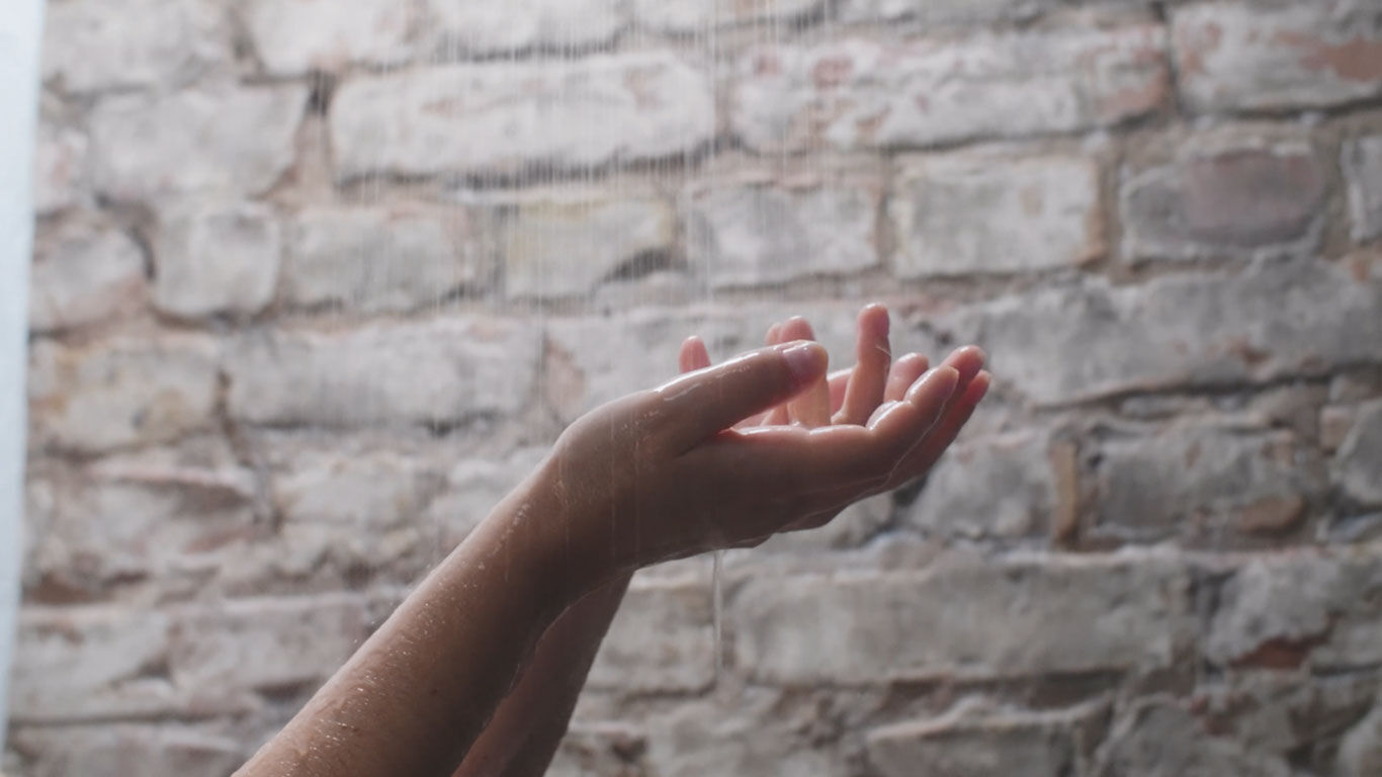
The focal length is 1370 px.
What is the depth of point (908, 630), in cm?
76.0
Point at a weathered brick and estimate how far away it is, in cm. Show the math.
Location: (965, 622)
Edge pixels: (737, 634), (1189, 610)
Span in pixels = sqrt((1189 - 737)^2 + (634 - 610)^2) = 453 px
Actual span: about 25.0 cm
Depth = focal length * actual span / span in pixels = 1370 * 25.0 / 453 = 75.6 cm
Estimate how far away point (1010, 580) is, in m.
0.757
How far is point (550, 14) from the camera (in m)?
0.825
